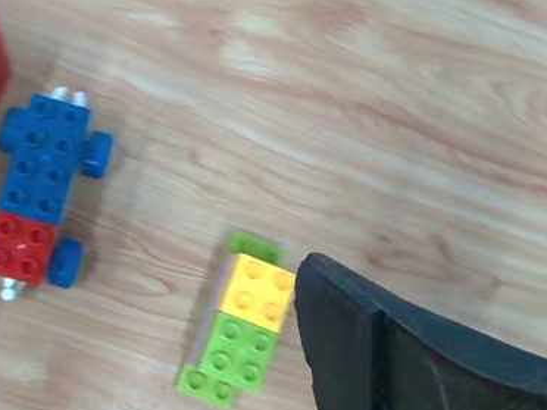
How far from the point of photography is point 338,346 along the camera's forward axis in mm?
121

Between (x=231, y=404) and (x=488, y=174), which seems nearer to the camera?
(x=231, y=404)

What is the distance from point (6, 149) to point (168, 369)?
0.507 feet

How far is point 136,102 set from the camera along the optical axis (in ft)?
1.217

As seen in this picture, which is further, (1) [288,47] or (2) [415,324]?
(1) [288,47]

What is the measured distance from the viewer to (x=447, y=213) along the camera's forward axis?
1.381 feet

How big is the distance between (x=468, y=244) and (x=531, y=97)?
4.24 inches

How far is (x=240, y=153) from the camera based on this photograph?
1.268 feet

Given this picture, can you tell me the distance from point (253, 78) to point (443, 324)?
0.309 meters

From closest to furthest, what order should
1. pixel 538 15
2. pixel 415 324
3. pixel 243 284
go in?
1. pixel 415 324
2. pixel 243 284
3. pixel 538 15

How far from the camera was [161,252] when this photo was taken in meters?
0.365

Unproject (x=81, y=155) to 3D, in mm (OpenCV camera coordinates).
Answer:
(-103, -27, 326)

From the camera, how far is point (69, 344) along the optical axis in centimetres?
34.3

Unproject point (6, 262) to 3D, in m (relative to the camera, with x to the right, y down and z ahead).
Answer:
(-0.132, 0.029, 0.294)

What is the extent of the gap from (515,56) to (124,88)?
0.840 feet

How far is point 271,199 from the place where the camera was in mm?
389

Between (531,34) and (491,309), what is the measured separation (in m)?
0.182

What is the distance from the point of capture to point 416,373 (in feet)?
0.298

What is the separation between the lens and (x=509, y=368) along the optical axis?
86 millimetres

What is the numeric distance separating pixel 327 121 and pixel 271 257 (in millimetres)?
93

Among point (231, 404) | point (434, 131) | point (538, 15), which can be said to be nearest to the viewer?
point (231, 404)

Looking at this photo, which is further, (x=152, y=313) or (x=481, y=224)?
(x=481, y=224)

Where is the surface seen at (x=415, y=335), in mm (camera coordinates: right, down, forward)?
(19, 18, 96)
